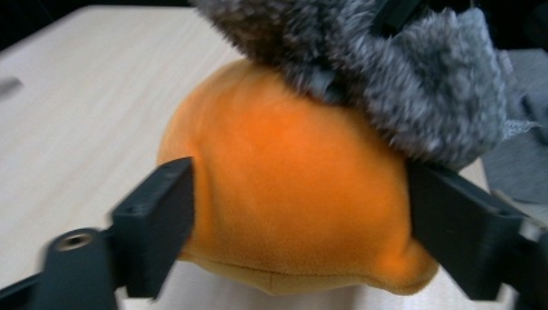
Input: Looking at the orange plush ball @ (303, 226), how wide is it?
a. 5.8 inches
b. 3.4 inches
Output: b
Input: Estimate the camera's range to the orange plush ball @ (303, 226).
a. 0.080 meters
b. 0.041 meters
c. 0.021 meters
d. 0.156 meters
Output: a
